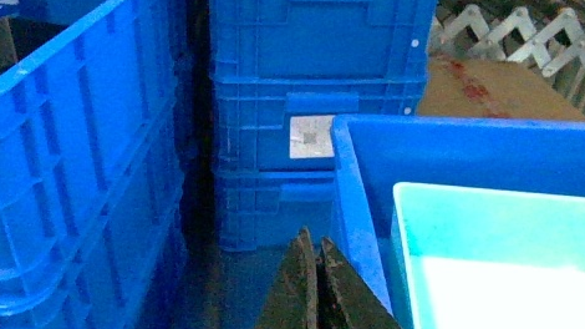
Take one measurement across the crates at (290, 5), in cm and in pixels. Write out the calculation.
Actual span ~ 29.6 cm
Endpoints: (211, 2), (433, 13)
Span in pixels = sqrt((433 - 211)**2 + (13 - 2)**2) = 222 px
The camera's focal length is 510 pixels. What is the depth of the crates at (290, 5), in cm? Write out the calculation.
Distance from the camera = focal length * actual span / span in pixels = 510 * 29.6 / 222 = 68.0 cm
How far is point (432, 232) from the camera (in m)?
0.58
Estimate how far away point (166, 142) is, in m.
0.67
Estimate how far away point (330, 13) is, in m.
0.66
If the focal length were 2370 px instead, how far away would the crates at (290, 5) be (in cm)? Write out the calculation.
Distance from the camera = focal length * actual span / span in pixels = 2370 * 29.6 / 222 = 316.0 cm
